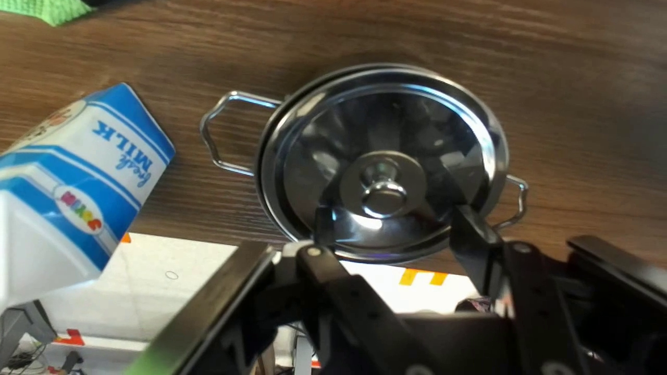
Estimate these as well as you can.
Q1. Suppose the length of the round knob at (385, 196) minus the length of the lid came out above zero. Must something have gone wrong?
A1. yes

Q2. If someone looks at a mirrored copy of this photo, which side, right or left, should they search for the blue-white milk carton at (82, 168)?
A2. right

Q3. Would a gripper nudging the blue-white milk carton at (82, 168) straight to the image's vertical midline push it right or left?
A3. right

